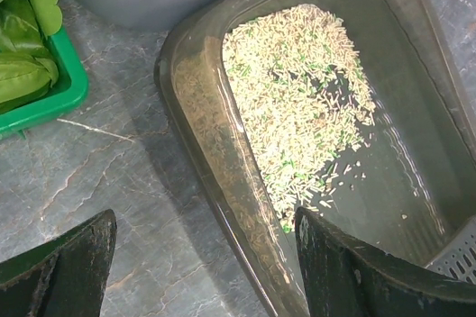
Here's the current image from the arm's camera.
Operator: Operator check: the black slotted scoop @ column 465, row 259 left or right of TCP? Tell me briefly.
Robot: right
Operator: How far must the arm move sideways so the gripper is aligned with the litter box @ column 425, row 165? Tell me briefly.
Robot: Roughly 24.4 cm to the right.
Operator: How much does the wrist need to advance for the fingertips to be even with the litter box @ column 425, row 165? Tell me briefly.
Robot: 17.6 cm ahead.
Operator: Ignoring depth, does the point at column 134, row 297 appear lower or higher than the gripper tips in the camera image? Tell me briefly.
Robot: In the camera image, the point at column 134, row 297 appears lower than the gripper tips.
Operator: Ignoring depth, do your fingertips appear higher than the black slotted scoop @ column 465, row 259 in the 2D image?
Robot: Yes.
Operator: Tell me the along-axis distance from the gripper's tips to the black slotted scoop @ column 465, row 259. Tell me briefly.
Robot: Looks like 6.1 cm.
